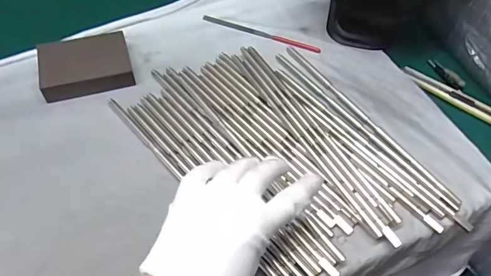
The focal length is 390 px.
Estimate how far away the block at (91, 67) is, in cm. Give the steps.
Edge pixels: (38, 75), (129, 56)
Actual span ≈ 10.5 cm
Apparent span = √((129 − 38)² + (75 − 56)²) = 93 px
Depth = focal length × actual span ÷ apparent span = 390 × 10.5 ÷ 93 = 44.0 cm
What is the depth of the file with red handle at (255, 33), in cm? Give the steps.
Edge pixels: (203, 16), (321, 51)
Actual span ≈ 15.9 cm
Apparent span = √((321 − 203)² + (51 − 16)²) = 123 px
Depth = focal length × actual span ÷ apparent span = 390 × 15.9 ÷ 123 = 50.4 cm
